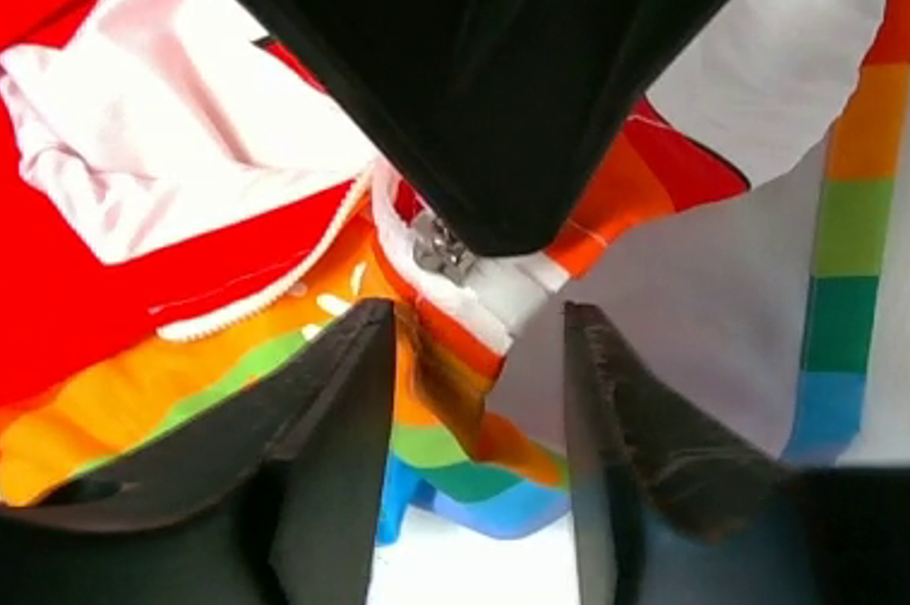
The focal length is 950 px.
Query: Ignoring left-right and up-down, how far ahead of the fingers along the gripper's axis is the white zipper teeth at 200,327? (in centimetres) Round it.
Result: 11 centimetres more.
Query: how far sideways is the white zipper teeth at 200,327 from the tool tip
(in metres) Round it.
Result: Close to 0.11 metres to the left.
